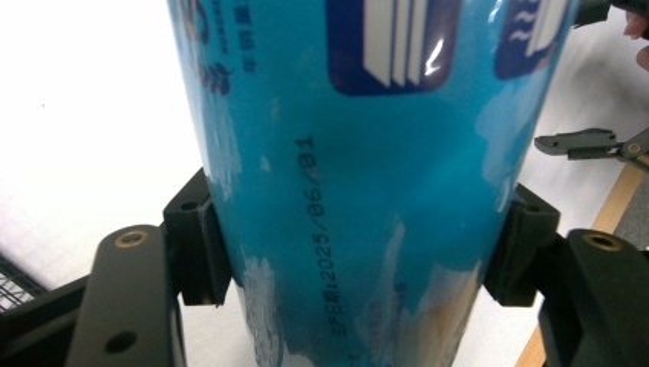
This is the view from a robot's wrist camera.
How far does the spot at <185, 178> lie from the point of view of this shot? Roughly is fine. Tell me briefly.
224 millimetres.
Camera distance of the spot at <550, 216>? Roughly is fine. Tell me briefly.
76 millimetres or so.
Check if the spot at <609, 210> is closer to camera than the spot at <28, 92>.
No.
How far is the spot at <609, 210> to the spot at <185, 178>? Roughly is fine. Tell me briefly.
They're about 323 millimetres apart.
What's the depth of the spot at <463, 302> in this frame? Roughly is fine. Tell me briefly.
Close to 77 millimetres.
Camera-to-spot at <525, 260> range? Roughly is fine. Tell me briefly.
Approximately 79 millimetres.
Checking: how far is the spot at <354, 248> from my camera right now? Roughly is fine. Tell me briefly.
That's 60 millimetres.
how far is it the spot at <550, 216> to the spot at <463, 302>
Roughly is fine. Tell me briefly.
That's roughly 28 millimetres.
